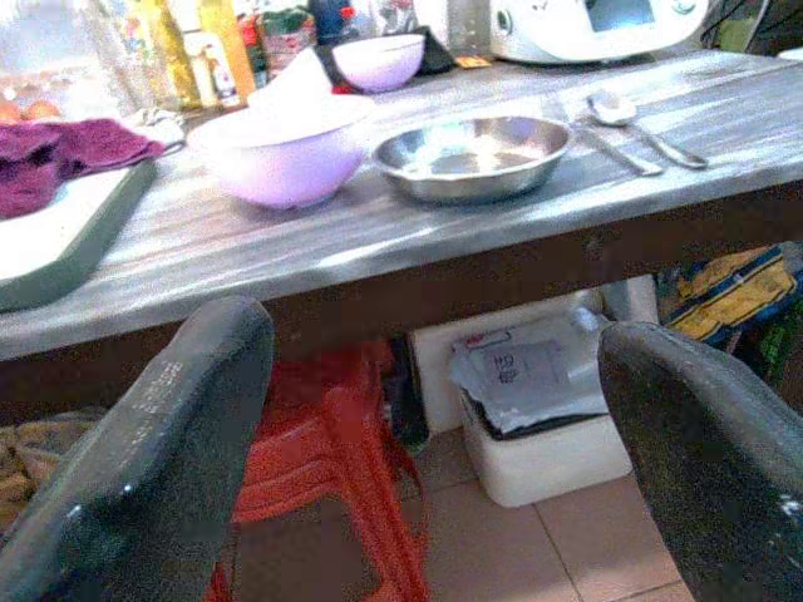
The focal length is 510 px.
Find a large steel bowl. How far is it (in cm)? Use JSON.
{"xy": [467, 162], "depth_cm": 43.7}
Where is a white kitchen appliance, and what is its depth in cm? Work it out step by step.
Pixel: (531, 30)
Edges: (491, 31), (694, 31)
Size in the image = 694 - 491 = 203 px
Real size ≈ 29.0 cm
Distance from the camera = focal length * real size / size in the image = 510 * 29.0 / 203 = 72.9 cm
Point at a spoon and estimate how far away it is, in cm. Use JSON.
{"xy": [611, 109], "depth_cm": 49.4}
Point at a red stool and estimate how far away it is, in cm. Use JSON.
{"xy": [321, 444], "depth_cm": 59.5}
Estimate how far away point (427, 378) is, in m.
1.009
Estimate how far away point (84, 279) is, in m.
0.345
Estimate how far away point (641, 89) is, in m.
0.594
